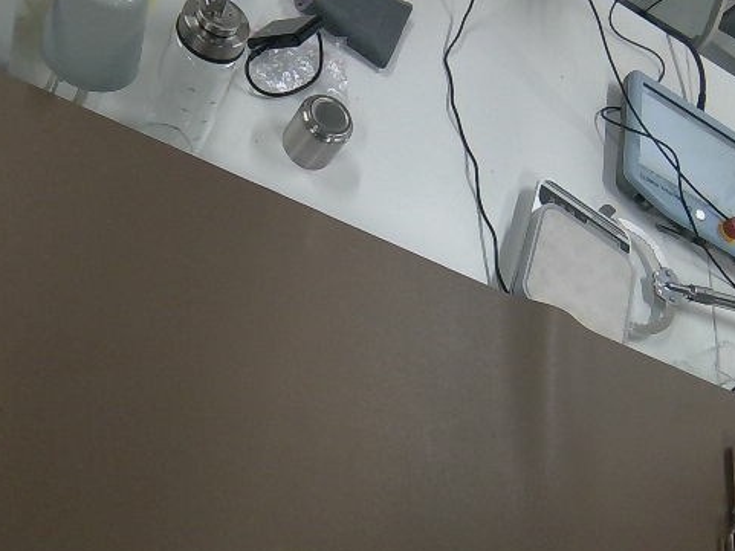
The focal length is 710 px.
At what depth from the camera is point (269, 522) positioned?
17.53 inches

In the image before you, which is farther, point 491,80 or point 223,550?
point 491,80

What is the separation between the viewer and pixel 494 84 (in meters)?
0.916

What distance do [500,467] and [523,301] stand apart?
0.153 metres

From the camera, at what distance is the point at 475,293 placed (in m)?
0.611

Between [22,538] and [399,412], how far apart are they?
26.5cm

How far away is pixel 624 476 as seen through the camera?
608 millimetres

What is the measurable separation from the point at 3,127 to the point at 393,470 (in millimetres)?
356

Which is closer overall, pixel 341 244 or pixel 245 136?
pixel 341 244

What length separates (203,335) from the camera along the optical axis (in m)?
0.476

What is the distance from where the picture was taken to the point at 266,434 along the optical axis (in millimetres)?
469

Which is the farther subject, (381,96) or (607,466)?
(381,96)

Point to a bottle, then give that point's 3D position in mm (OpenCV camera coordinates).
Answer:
(207, 43), at (-114, -165, 508)

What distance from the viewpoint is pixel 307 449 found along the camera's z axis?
0.479 metres

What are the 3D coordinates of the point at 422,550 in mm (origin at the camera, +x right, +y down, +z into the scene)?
(38, 191, 489)

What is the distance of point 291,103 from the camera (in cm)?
74.0

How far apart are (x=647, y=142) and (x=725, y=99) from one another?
306mm

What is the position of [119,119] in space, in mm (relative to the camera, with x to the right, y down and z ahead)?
(-207, -130, 589)
